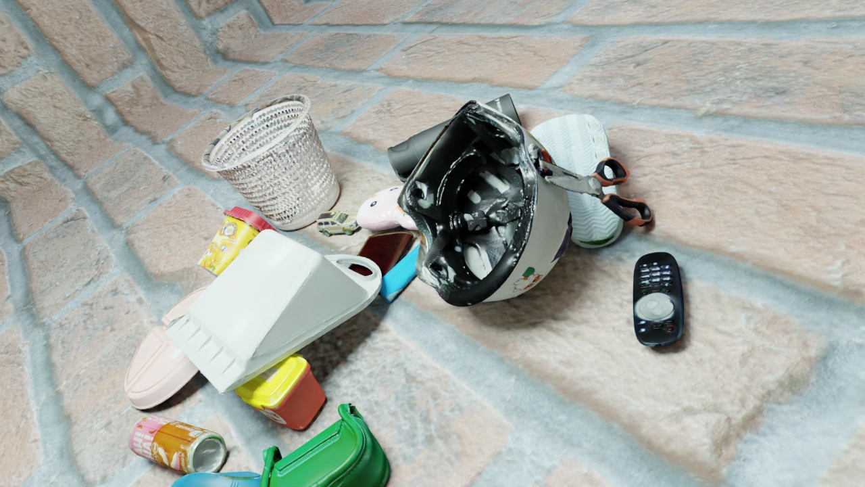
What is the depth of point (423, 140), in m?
1.09
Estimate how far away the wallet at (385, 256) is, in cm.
97.5
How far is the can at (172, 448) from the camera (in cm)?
81.6
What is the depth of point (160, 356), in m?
0.98
